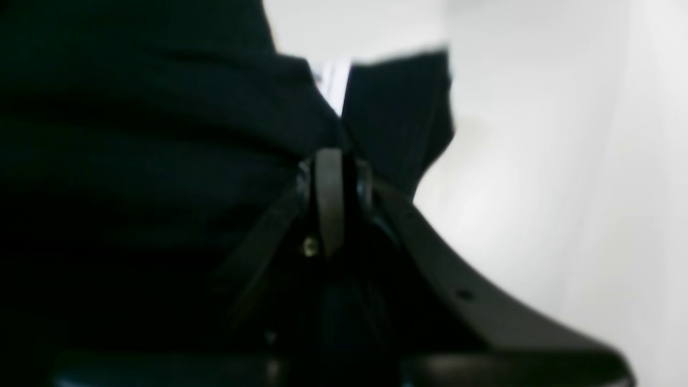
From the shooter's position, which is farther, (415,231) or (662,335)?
(662,335)

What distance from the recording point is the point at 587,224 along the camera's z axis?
0.544 ft

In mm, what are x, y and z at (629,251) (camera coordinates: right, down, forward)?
(163, 33, 166)

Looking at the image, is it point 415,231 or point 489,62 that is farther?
point 489,62

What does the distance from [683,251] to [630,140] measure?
71mm

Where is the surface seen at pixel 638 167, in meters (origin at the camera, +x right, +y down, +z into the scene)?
(0.175, -0.016, 0.173)

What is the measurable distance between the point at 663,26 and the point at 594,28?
0.052 meters

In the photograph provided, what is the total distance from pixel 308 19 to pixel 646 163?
21.7 centimetres

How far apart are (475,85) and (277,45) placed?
0.115 meters

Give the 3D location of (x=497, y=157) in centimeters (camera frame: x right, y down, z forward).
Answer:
(8.7, -2.0, 16.6)

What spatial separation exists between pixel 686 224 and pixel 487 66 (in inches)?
5.91

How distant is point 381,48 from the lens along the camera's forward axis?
16.7cm

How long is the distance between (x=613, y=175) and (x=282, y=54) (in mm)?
203

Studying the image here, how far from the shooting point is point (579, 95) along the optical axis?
17.6cm

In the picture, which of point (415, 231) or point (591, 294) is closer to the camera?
point (415, 231)

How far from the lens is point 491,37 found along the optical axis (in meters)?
0.176

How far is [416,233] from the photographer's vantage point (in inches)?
2.97

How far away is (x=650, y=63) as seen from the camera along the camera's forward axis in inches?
7.23

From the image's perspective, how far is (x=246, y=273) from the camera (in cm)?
6.4

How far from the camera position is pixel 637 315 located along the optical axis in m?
0.161

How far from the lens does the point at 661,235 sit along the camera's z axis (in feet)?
0.553
